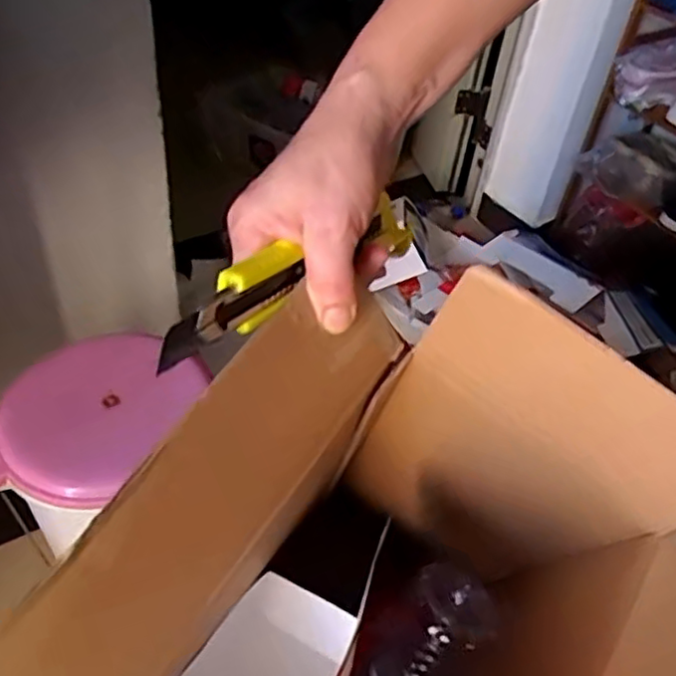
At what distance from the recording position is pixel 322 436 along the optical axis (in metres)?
0.347

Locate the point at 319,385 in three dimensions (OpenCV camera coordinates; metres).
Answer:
(-0.009, 0.024, 0.333)

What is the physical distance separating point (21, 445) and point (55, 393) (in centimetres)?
7.2

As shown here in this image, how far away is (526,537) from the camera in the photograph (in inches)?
18.15

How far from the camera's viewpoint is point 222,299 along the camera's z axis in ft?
0.923

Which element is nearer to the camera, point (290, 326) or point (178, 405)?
point (290, 326)

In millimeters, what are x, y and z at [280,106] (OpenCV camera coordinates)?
(-133, -534, 1525)

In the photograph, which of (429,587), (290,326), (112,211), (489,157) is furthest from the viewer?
(489,157)

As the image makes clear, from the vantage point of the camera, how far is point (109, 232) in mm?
931

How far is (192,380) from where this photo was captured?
0.827 metres

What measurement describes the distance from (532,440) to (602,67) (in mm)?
1154

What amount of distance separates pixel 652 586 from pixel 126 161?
76.0cm

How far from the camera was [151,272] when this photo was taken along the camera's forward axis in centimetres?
104.2

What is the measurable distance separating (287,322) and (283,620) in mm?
287

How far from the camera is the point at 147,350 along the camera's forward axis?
32.95 inches

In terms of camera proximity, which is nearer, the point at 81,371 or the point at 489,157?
the point at 81,371

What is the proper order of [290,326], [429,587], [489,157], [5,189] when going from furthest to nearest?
[489,157]
[5,189]
[429,587]
[290,326]

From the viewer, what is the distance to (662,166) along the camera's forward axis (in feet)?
4.285

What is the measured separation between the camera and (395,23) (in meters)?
0.311

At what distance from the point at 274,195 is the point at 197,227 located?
1.400m

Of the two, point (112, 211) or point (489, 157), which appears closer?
point (112, 211)

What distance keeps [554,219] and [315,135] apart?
4.264ft

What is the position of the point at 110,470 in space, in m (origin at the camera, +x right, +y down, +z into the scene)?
(-0.250, 0.145, 0.734)
